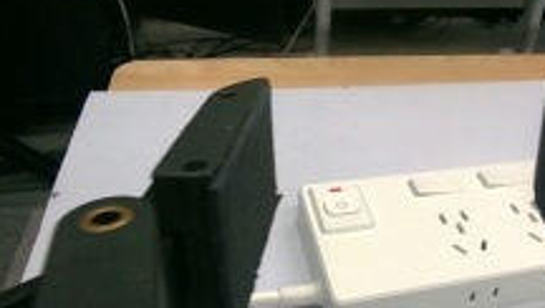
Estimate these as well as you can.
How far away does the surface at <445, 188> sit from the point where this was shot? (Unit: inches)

12.2in

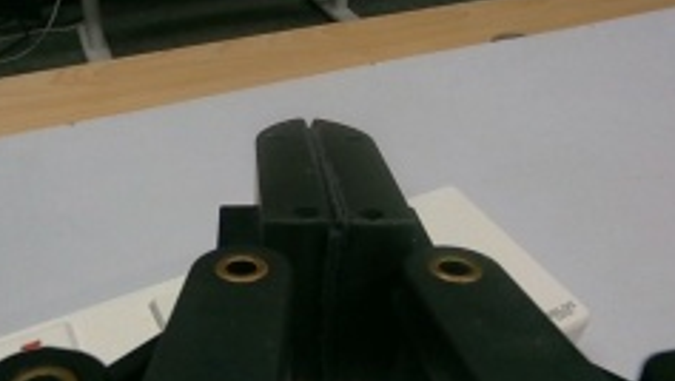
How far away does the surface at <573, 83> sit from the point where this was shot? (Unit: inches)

17.6in

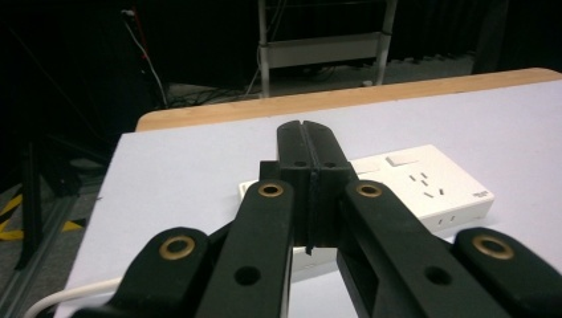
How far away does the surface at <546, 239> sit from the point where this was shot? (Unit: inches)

9.7in

